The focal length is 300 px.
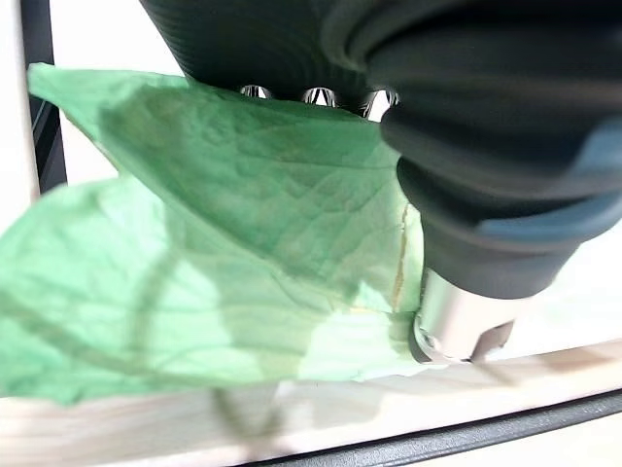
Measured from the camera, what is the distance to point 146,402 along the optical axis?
12.5cm

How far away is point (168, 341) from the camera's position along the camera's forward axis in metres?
0.122

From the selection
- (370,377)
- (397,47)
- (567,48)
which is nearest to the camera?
(567,48)

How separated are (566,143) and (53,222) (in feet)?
0.535

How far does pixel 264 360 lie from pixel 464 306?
0.077 meters

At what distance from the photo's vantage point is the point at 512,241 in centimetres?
5.6

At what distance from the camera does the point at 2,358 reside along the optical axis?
11.5 centimetres

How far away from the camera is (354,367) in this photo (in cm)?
11.0

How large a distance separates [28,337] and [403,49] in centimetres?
15.9

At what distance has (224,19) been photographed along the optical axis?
8.4cm

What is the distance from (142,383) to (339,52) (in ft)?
0.432

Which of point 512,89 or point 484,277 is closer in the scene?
point 512,89

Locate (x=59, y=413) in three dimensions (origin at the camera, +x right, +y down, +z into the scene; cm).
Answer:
(-10.2, 6.4, 12.0)

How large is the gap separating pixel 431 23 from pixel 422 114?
2.7cm

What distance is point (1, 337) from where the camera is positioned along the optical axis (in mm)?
115

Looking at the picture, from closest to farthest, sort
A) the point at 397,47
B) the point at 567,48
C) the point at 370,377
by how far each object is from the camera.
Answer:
the point at 567,48 < the point at 397,47 < the point at 370,377

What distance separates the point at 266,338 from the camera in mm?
119

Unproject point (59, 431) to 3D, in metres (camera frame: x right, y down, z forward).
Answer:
(-0.099, 0.069, 0.117)

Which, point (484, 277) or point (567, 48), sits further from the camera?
point (484, 277)

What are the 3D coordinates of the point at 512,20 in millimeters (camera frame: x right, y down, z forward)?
(30, -35, 46)

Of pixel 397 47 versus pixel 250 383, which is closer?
pixel 397 47

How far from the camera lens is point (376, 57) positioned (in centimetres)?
6.0

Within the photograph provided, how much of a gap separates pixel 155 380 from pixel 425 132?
0.438ft
